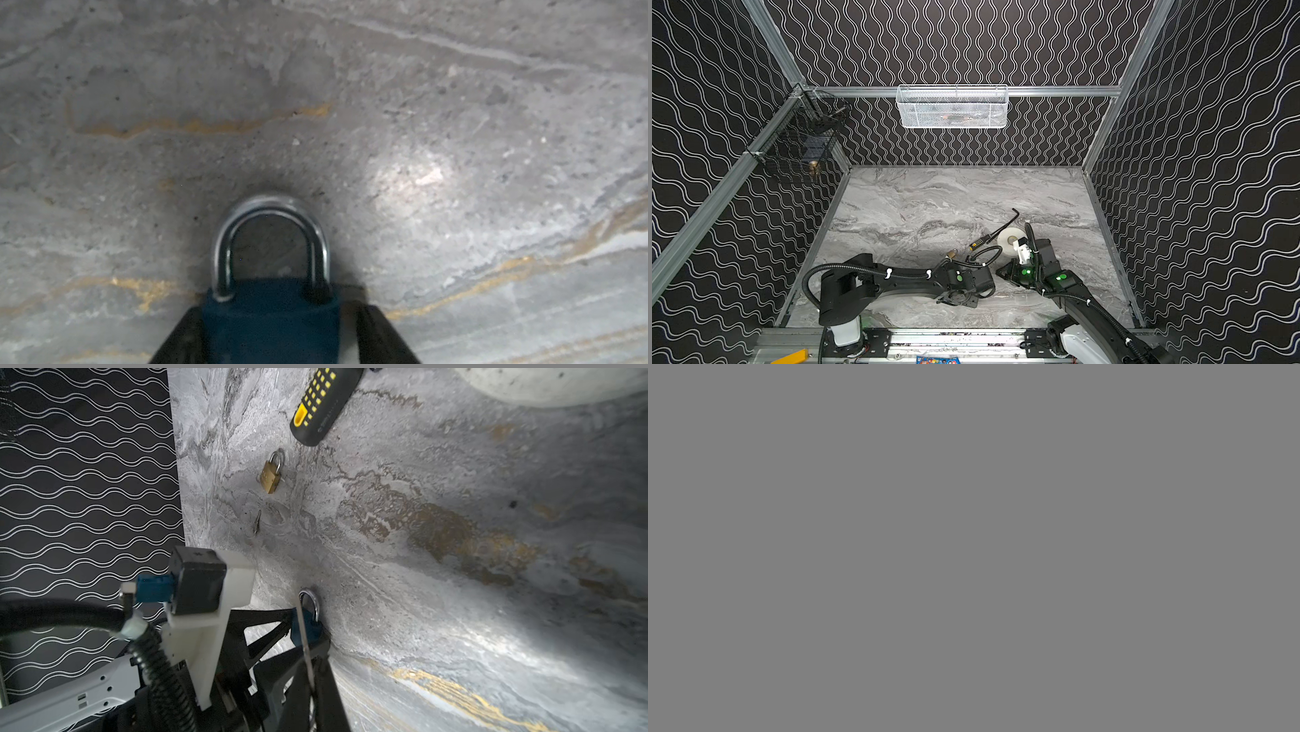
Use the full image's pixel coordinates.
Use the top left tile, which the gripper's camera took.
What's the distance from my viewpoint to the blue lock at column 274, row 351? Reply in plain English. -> The blue lock at column 274, row 351 sits about 3 inches away.
